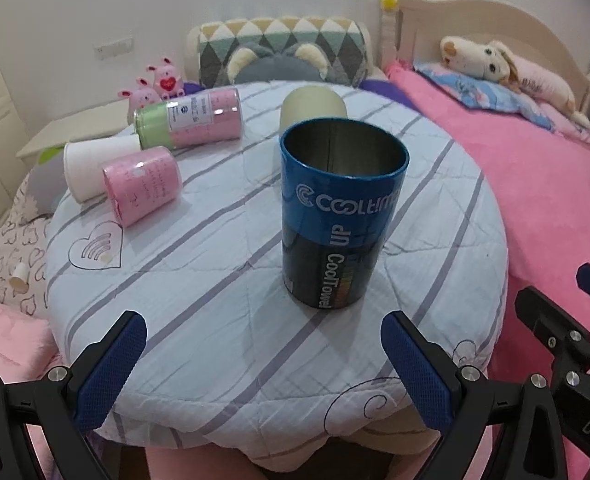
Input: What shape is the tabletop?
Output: Round
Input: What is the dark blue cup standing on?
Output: A striped white quilted cloth
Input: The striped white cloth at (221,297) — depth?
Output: about 19.1 centimeters
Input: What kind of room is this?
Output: A bedroom
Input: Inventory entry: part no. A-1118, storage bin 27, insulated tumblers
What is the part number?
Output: The part number is A-1118.
